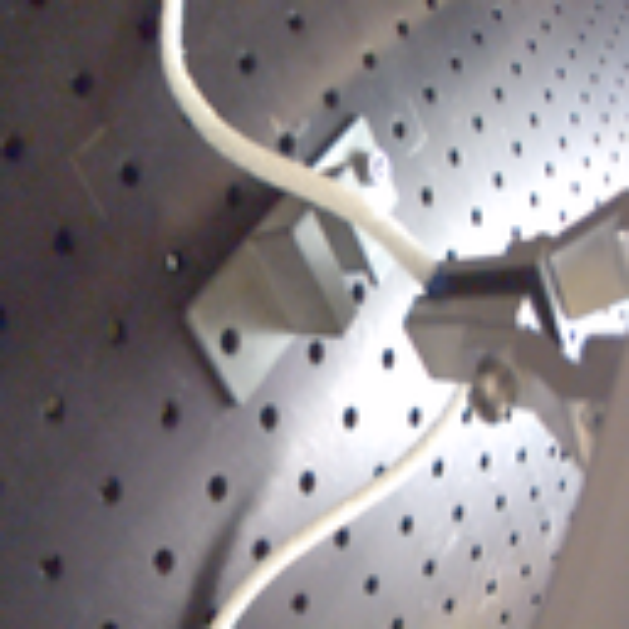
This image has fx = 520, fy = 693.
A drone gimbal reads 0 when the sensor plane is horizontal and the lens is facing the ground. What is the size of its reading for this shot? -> approximately 35 deg
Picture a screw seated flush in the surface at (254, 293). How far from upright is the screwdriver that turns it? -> approximately 2 deg
